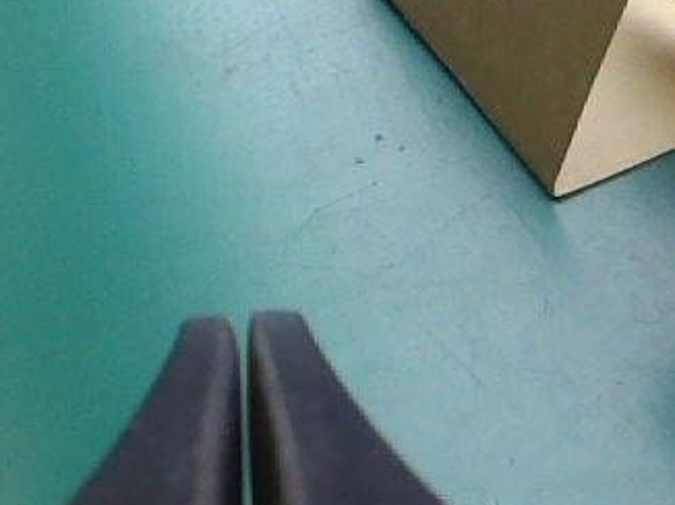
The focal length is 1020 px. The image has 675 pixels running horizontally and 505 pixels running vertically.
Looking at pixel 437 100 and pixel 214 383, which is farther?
pixel 437 100

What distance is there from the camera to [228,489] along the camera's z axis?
0.096 m

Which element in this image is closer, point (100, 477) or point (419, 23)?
point (100, 477)

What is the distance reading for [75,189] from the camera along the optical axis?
1.294ft

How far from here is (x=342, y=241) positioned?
0.362 m

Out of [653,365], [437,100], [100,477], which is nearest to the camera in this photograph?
[100,477]

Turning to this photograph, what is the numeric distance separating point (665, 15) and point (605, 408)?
174mm

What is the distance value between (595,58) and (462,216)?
72mm

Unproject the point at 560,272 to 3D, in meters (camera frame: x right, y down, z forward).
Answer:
(0.071, 0.005, 0.343)

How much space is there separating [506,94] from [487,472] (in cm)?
13.7

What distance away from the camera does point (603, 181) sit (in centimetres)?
36.3

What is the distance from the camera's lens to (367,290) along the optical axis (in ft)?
1.141

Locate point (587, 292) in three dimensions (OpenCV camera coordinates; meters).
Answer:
(0.077, 0.012, 0.337)

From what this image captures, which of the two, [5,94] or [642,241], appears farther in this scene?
[5,94]

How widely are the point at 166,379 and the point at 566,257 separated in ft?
0.858

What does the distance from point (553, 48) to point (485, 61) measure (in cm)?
4.4

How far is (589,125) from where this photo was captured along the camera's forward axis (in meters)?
0.379

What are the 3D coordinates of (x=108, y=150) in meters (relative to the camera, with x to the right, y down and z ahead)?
(-0.092, -0.041, 0.405)

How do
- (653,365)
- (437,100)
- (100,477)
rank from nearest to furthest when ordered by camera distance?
(100,477) → (653,365) → (437,100)

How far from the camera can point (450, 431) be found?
314 mm

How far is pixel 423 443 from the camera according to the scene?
313mm

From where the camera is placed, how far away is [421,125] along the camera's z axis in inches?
15.38

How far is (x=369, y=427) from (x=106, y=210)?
0.307 m
